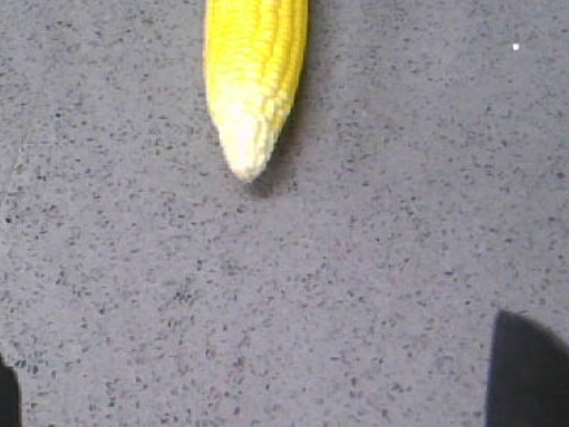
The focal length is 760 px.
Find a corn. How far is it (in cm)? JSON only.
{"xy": [257, 10], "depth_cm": 33.3}
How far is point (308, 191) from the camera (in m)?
0.326
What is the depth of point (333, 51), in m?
0.379
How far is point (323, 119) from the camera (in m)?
0.351
